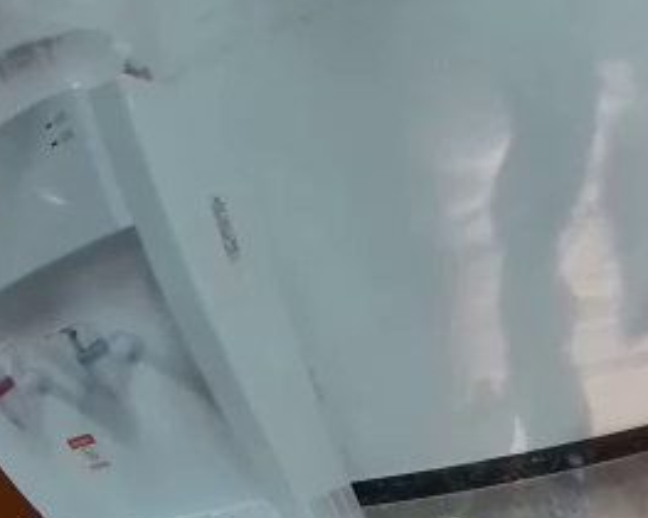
Estimate how far from the lens the dispenser at 117,336 is. Roughly 27.1 centimeters from the viewpoint.
What's the distance from my viewpoint to the spot at 452,122? Roughly 50.3 centimeters from the viewpoint.
Does the spot at 636,299 appear closer to the camera than the spot at 190,464 in this picture? no
Give me the depth of the spot at 602,85. Close to 45.7 centimeters.
